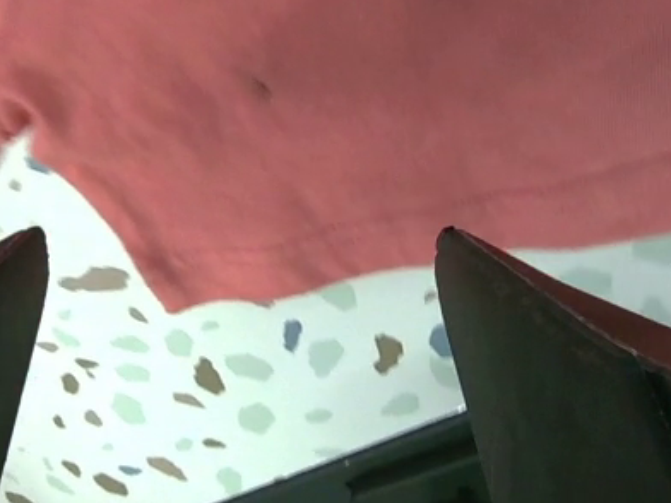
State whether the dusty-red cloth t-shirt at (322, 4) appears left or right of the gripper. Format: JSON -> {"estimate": "right"}
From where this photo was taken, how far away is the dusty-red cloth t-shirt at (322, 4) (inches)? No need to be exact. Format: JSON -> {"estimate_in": 7}
